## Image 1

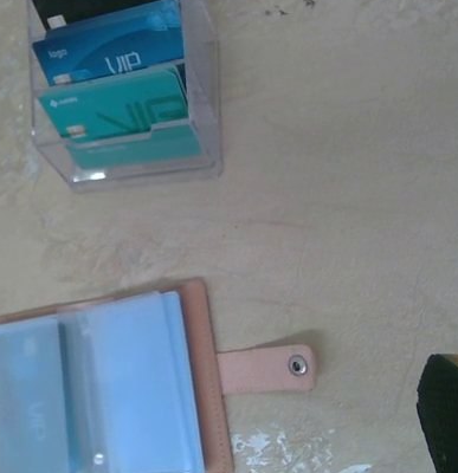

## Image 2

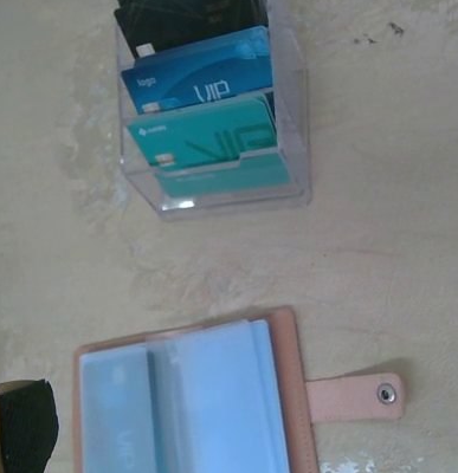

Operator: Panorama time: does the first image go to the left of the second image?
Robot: no
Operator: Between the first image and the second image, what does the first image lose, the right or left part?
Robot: left
